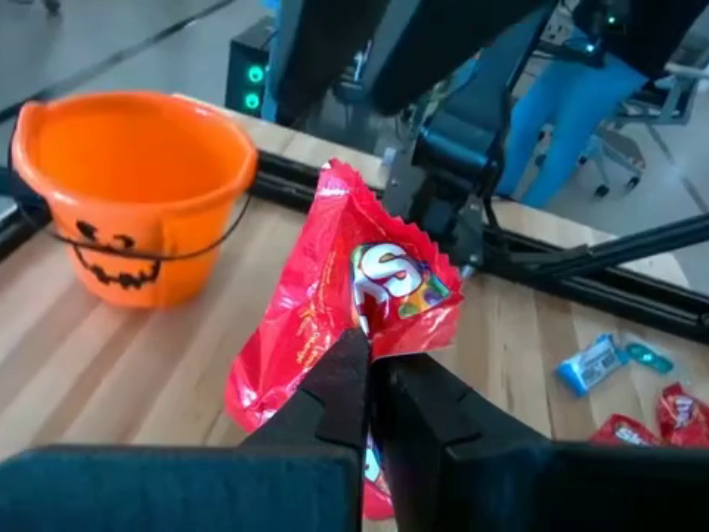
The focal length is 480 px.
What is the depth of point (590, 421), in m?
0.42
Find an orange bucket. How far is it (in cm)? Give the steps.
Pixel: (133, 189)
Endpoints: (134, 92), (134, 308)
Apparent size = 308 - 92 = 216 px
Physical size ~ 18.2 cm
Distance from the camera = focal length * physical size / apparent size = 480 * 18.2 / 216 = 40.4 cm
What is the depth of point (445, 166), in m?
0.48
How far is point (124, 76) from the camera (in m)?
2.61
